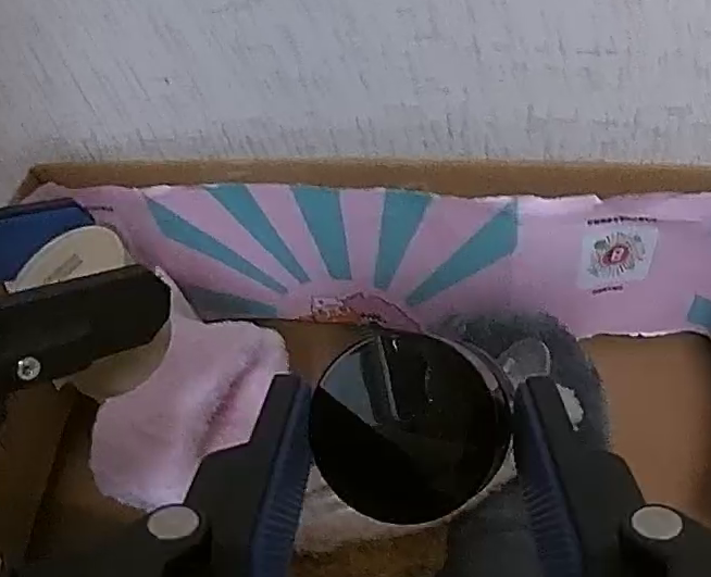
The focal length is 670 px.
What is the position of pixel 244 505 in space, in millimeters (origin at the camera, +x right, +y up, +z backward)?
(-15, -30, -87)

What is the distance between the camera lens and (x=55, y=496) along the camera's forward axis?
278 millimetres

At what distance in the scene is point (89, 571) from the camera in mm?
77

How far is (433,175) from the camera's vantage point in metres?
0.27

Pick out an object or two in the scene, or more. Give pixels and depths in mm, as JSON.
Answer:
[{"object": "black round jar", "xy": [409, 427], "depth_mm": 123}]

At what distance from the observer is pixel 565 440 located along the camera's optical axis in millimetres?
98

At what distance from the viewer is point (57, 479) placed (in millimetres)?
283

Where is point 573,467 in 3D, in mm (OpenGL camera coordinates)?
(31, -27, -92)

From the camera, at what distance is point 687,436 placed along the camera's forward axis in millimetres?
249

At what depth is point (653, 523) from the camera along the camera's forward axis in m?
0.07

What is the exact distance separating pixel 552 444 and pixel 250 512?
46mm

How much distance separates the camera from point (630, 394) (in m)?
0.27

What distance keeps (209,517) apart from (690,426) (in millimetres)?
232
